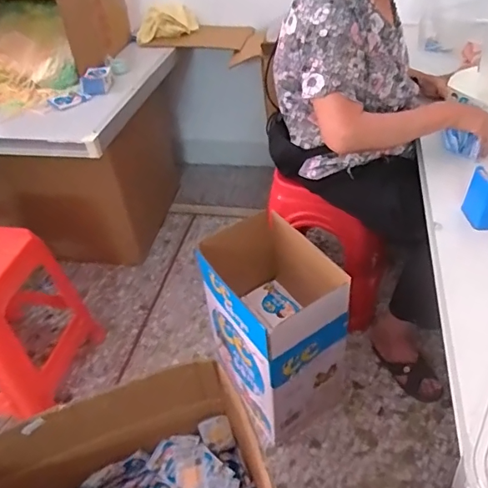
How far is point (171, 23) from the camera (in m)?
1.709
